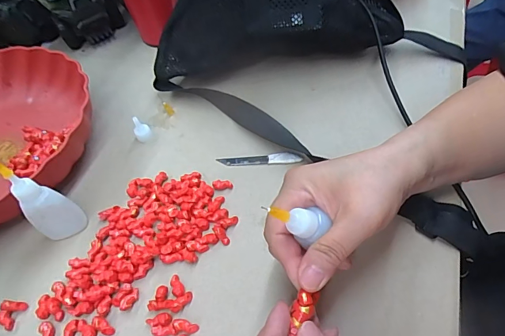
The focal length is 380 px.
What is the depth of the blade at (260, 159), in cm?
35.9
